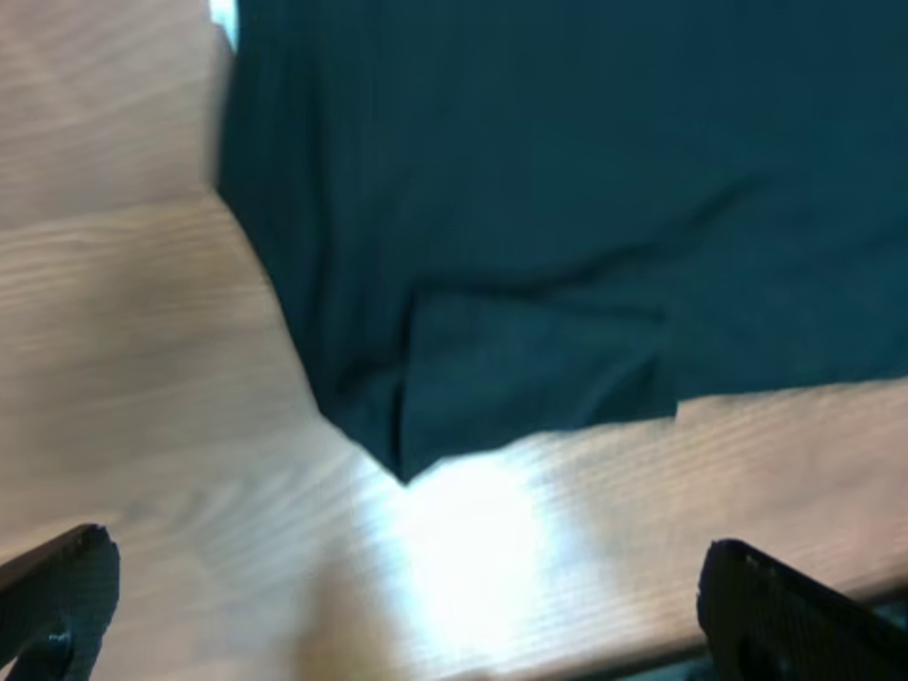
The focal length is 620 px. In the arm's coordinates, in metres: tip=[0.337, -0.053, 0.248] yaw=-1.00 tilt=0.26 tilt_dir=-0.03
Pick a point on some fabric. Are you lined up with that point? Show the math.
Fabric: at (606, 209)
Where the gripper would land: (343, 292)
Error right in the picture ~ 0.151 m
Error up in the picture ~ 0.047 m
Picture right, in the arm's axes = (cos(yaw), sin(yaw)) = (cos(-1.00), sin(-1.00)) = (0.540, -0.841)
Picture up, in the arm's axes = (-sin(yaw), cos(yaw)) = (0.841, 0.540)
Move = error right * picture right + error up * picture up = 0.151 * (0.540, -0.841) + 0.047 * (0.841, 0.540) = (0.121, -0.102) m
New position = tip + move = (0.337, -0.053) + (0.121, -0.102) = (0.458, -0.155) m
Length of the move = sqrt(0.121**2 + (-0.102)**2) = 0.158 m
Lined up (within 0.02 m)? 0.158 >= 0.02, so no
